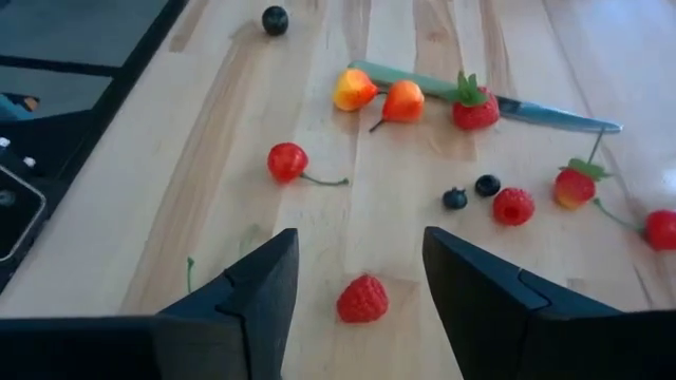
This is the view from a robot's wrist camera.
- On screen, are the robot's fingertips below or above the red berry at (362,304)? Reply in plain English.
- In the camera image, the robot's fingertips are above the red berry at (362,304).
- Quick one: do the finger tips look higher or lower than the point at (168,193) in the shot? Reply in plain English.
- The finger tips are lower in the shot.
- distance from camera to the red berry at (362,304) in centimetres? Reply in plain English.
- It's roughly 17.7 cm from the lens.
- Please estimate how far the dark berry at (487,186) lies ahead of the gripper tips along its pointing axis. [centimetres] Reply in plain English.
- About 11.8 cm, forward only.
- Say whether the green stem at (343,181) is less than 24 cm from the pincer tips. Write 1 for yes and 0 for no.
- 1
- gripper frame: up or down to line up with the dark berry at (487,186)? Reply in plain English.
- It's down.
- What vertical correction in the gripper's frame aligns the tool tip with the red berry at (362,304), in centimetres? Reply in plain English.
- Move the gripper 6.2 cm down.
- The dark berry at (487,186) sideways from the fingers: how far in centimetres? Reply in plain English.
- It comes to 8.9 cm right.
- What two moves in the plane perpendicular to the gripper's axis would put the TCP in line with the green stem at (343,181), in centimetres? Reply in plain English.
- It's 0.6 cm left and 2.2 cm down.
